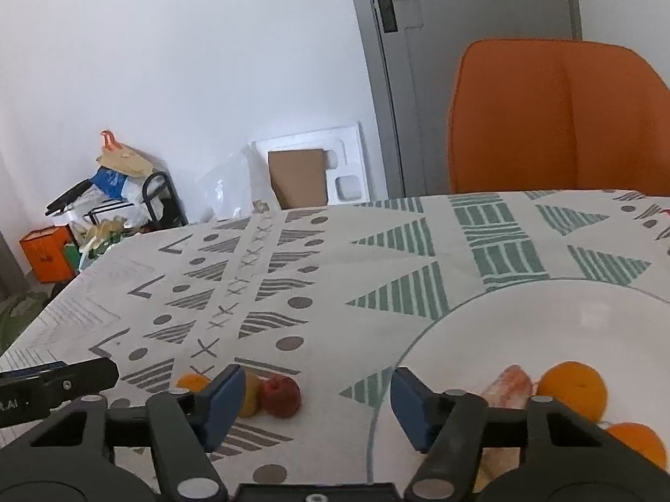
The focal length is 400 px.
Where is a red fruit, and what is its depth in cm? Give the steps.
Pixel: (279, 394)
Endpoints: (261, 388), (300, 404)
Size in the image = √((300 - 261)² + (404 - 388)²) = 42 px
Actual size ≈ 2.4 cm
Distance = focal length × actual size / size in the image = 400 × 2.4 / 42 = 22.9 cm
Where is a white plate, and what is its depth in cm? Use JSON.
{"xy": [640, 329], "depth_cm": 17.3}
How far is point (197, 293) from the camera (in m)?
0.351
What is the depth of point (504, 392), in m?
0.162
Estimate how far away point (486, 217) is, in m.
0.355
